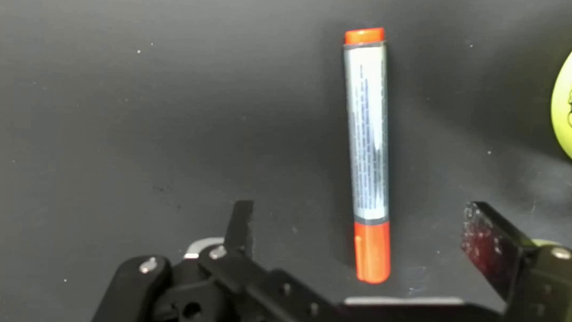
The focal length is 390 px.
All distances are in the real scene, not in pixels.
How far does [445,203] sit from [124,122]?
0.176m

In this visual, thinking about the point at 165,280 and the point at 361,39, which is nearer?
the point at 165,280

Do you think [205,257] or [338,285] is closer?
[205,257]

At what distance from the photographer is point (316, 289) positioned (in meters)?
0.230

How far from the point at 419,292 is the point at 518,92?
0.399 feet

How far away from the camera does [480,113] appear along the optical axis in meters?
0.194

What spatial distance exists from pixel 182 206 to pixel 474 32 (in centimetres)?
17.3

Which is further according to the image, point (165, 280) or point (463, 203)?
point (463, 203)

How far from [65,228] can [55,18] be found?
0.378ft

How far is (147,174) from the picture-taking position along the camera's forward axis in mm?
214

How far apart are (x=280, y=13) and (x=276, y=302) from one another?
0.142m

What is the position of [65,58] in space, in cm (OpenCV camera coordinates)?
(-11.0, -5.1, 19.7)

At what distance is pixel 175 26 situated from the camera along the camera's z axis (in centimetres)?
19.0

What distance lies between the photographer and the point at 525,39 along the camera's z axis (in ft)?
0.600

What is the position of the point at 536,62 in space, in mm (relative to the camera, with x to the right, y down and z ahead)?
(118, -47, 186)

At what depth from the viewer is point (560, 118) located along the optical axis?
0.605 feet

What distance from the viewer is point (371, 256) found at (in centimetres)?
19.9

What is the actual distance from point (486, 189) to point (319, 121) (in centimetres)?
9.6

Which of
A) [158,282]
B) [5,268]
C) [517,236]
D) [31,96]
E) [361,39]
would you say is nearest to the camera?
[158,282]

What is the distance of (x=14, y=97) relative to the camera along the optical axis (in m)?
0.205

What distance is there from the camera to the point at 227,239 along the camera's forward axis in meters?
0.125

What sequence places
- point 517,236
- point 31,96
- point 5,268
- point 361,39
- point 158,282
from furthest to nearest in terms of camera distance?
point 5,268 > point 31,96 > point 361,39 > point 517,236 > point 158,282

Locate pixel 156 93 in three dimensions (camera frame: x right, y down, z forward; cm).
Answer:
(-6.6, -3.4, 20.0)
